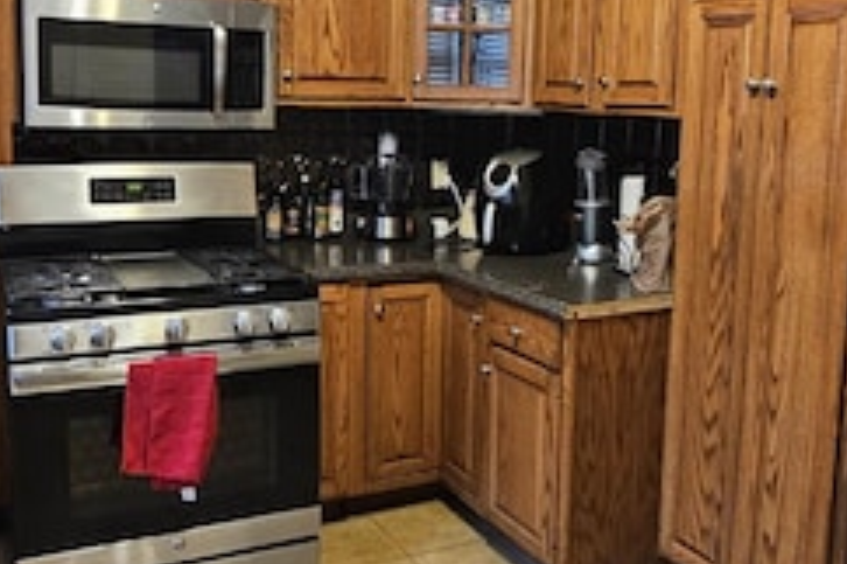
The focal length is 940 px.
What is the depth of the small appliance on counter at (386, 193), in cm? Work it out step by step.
Edge pixels: (382, 131), (383, 243)
Physical size ≈ 40.8 cm
Size in pixels = √((383 − 382)² + (243 − 131)²) = 112 px
Depth = focal length × physical size / size in pixels = 940 × 40.8 / 112 = 342.4 cm
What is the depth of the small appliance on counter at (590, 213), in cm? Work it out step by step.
Edge pixels: (591, 147), (593, 266)
Physical size ≈ 38.3 cm
Size in pixels = √((593 − 591)² + (266 − 147)²) = 119 px
Depth = focal length × physical size / size in pixels = 940 × 38.3 / 119 = 302.5 cm
